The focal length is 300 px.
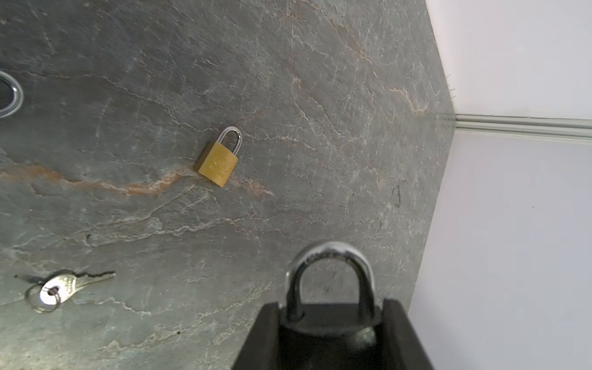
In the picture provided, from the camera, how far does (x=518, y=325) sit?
22.35 inches

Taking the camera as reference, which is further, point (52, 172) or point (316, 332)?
point (52, 172)

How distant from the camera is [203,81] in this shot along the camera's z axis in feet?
0.69

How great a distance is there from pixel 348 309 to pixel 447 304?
0.66 metres

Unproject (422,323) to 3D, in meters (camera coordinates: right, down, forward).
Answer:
(0.273, 0.275, 0.645)

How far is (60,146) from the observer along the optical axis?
164 millimetres

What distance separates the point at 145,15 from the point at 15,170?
0.10m

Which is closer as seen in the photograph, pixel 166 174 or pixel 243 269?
pixel 166 174

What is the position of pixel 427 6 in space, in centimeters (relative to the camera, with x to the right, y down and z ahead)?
(24.3, -30.7, 49.8)

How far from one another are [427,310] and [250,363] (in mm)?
682

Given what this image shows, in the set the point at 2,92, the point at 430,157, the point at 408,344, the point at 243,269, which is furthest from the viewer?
the point at 430,157

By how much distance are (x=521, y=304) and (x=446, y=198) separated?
0.24 metres

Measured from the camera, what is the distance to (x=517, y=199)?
2.080 ft

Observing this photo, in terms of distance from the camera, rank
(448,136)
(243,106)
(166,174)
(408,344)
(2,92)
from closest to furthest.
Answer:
(408,344) < (2,92) < (166,174) < (243,106) < (448,136)

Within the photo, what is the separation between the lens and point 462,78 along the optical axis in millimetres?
636

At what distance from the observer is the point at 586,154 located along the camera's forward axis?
59.1cm

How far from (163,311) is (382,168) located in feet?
1.09

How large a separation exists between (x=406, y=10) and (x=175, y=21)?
37.1 centimetres

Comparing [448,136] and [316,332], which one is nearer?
[316,332]

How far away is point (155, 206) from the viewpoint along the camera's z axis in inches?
8.09

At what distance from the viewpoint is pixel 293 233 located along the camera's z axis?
1.026ft

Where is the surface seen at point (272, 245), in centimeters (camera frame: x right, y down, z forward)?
(-2.0, 5.2, 29.2)

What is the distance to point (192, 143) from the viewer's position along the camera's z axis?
0.21 m
